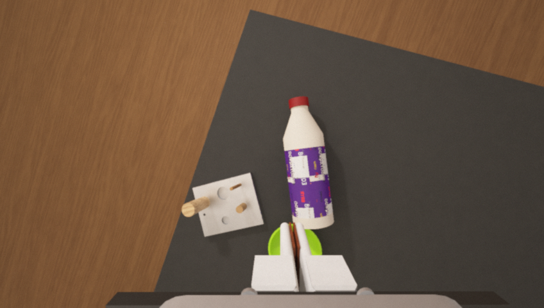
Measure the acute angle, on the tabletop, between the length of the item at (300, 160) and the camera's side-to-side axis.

approximately 83°

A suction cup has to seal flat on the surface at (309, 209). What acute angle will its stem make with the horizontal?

approximately 86°

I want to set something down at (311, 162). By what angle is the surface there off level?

approximately 16°

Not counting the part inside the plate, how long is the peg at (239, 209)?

approximately 2 centimetres

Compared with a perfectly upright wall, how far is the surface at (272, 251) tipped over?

approximately 43°

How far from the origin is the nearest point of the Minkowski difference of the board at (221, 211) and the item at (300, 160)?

approximately 5 centimetres

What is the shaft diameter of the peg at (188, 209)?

approximately 2 centimetres

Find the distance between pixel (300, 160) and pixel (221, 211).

approximately 17 centimetres

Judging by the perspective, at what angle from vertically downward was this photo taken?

approximately 10°

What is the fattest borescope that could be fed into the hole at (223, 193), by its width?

approximately 2 centimetres

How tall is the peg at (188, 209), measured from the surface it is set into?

approximately 5 centimetres

